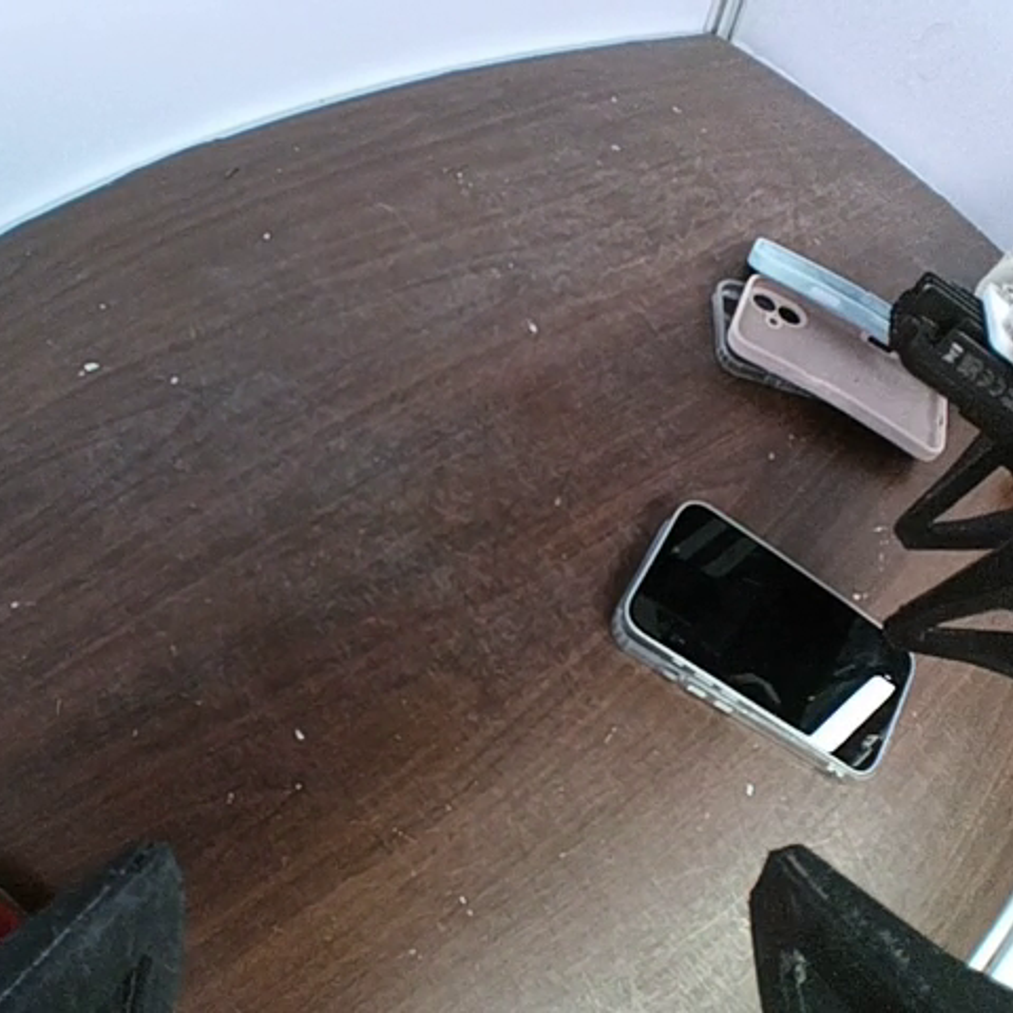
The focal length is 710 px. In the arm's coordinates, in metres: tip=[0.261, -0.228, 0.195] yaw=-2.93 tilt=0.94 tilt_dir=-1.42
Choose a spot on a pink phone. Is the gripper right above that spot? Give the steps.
Pink phone: pixel (788, 336)
Spot straight below the gripper: (425, 895)
Offset right in the image: about 0.206 m
Offset up in the image: about 0.294 m
Image right, in the arm's axes = (cos(yaw), sin(yaw)) = (cos(-2.93), sin(-2.93)) = (-0.978, -0.210)
Image up, in the arm's axes = (-sin(yaw), cos(yaw)) = (0.210, -0.978)
Move = offset right * image right + offset up * image up = 0.206 * (-0.978, -0.210) + 0.294 * (0.210, -0.978) = (-0.140, -0.331) m
Target = tip + move = (0.261, -0.228) + (-0.140, -0.331) = (0.121, -0.559) m
Distance to move = sqrt((-0.140)^2 + (-0.331)^2) = 0.359 m
Lined up (within 0.02 m)? 0.359 >= 0.02, so no
